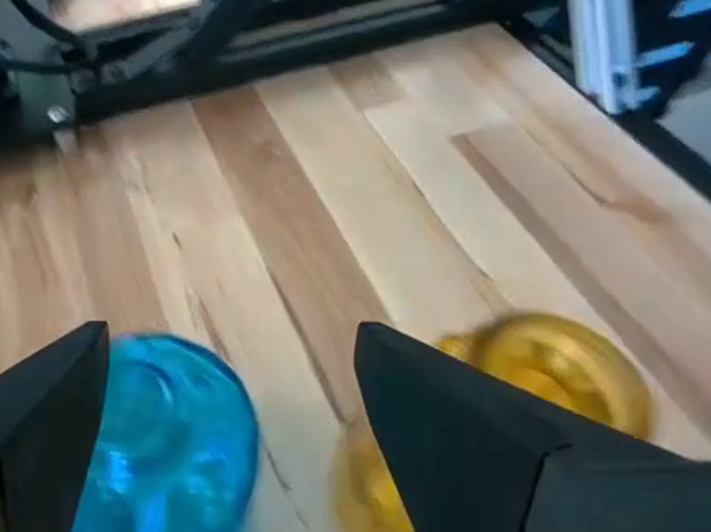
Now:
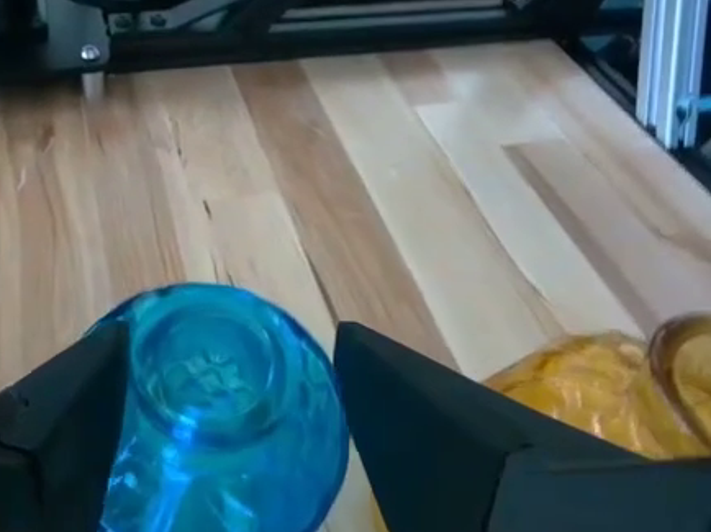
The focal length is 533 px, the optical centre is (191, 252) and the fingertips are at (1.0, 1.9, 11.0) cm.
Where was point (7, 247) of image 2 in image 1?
[5, 302]
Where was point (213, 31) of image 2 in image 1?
[167, 73]
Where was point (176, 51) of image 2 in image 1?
[136, 96]
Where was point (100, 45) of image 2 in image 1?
[66, 104]
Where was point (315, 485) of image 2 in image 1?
[225, 493]
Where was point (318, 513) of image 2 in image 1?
[233, 515]
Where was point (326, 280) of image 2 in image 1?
[288, 292]
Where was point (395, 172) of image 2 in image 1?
[348, 179]
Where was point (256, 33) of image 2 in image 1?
[207, 67]
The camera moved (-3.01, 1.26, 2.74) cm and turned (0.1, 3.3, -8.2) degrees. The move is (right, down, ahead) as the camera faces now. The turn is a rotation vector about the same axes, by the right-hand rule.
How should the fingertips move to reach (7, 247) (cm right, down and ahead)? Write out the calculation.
Match in image 1: (5, 302)
Lens distortion: small
With the camera's turn undone = (5, 302) rotated by (-0.1, -3.3, 8.2) degrees = (-36, 274)
Shift in x = -36 − 7 = -43 px
Pixels from centre = -36 − 191 = -227 px
Depth = (focal length × move right − pixels from centre × move ahead) ÷ shift = (533 × (-3.01) − (-227) × 2.74) ÷ (-43) = (-1604.33 − (-621.98)) ÷ (-43) = -982.35 ÷ (-43) = 22.8 cm
Right of the camera = (x − centre x) × depth ÷ focal length = (7 − 191) × 22.8 ÷ 533 = -7.9 cm
Down from the camera = (y − centre y) × depth ÷ focal length = (247 − 252) × 22.8 ÷ 533 = -0.2 cm
From the fingertips = (right, down, depth) − fingertips = (-7.9, -0.2, 22.8) − (1.0, 1.9, 11.0) = (-8.9, -2.1, 11.8) cm
Between the fingers? no
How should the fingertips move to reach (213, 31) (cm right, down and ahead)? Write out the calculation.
Match in image 1: (167, 73)
Lens distortion: small
With the camera's turn undone = (167, 73) rotated by (-0.1, -3.3, 8.2) degrees = (162, 70)
Shift in x = 162 − 213 = -51 px
Pixels from centre = 162 − 191 = -29 px
Depth = (focal length × move right − pixels from centre × move ahead) ÷ shift = (533 × (-3.01) − (-29) × 2.74) ÷ (-51) = (-1604.33 − (-79.46)) ÷ (-51) = -1524.87 ÷ (-51) = 29.9 cm
Right of the camera = (x − centre x) × depth ÷ focal length = (213 − 191) × 29.9 ÷ 533 = 1.2 cm
Down from the camera = (y − centre y) × depth ÷ focal length = (31 − 252) × 29.9 ÷ 533 = -12.4 cm
From the fingertips = (right, down, depth) − fingertips = (1.2, -12.4, 29.9) − (1.0, 1.9, 11.0) = (0.2, -14.3, 18.9) cm
Between the fingers? no
